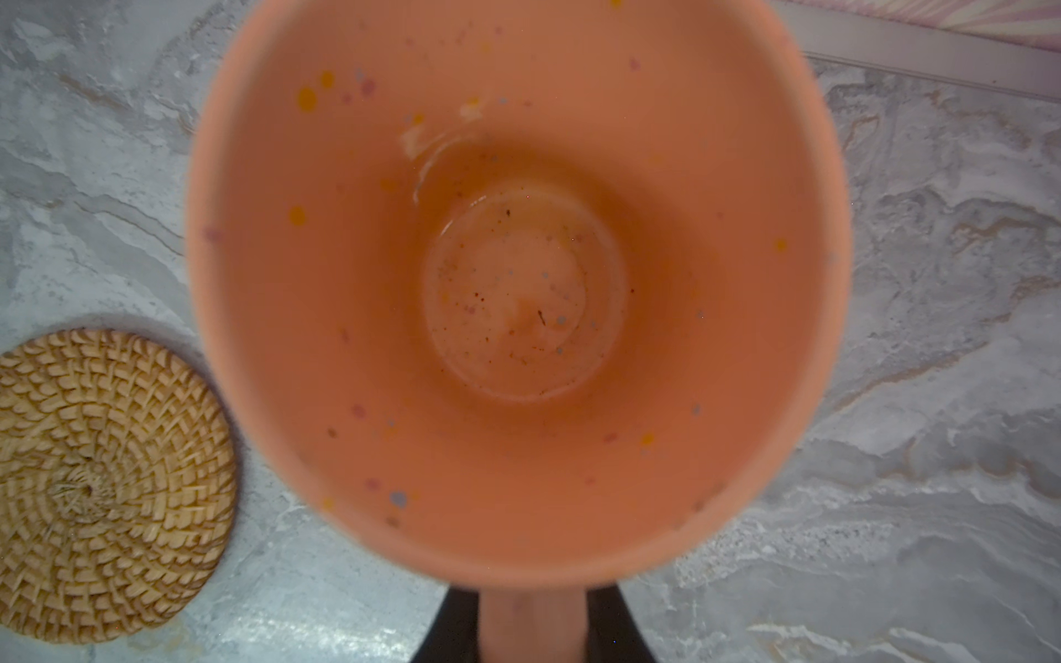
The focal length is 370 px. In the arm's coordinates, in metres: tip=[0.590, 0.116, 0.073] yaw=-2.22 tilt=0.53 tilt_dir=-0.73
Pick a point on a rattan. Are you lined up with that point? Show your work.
Rattan: pixel (116, 447)
Where the gripper would land: (526, 472)
Gap right in the picture ≈ -0.153 m
Gap up in the picture ≈ 0.010 m
Picture right, in the arm's axes = (cos(yaw), sin(yaw)) = (cos(-2.22), sin(-2.22)) = (-0.605, -0.797)
Picture up, in the arm's axes = (-sin(yaw), cos(yaw)) = (0.797, -0.605)
Move = gap right · picture right + gap up · picture up = -0.153 · (-0.605, -0.797) + 0.010 · (0.797, -0.605) = (0.101, 0.116) m
Goal = tip + move = (0.590, 0.116) + (0.101, 0.116) = (0.691, 0.232) m
Distance to move = √(0.101² + 0.116²) = 0.154 m
Lined up (within 0.02 m)? 0.154 ≥ 0.02, so no
